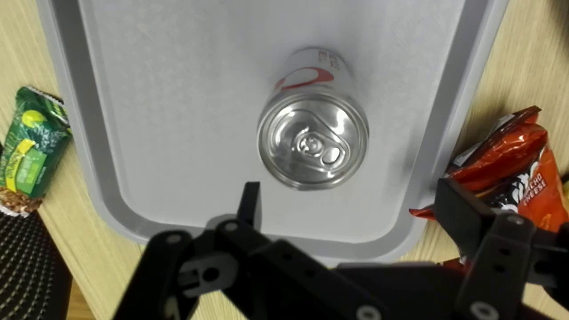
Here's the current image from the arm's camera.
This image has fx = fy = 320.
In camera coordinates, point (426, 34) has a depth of 0.226 m.
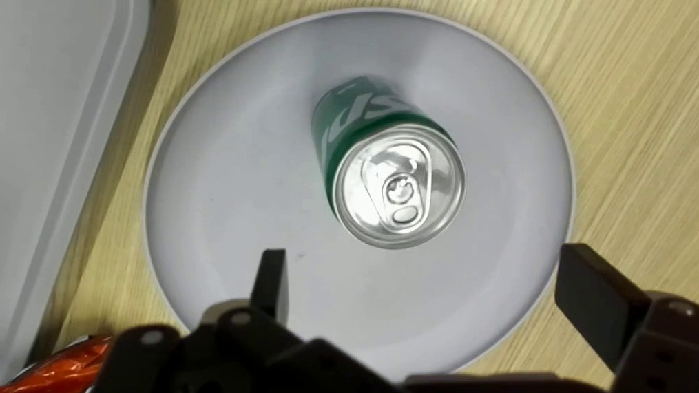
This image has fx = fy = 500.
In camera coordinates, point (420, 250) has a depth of 0.334 m.
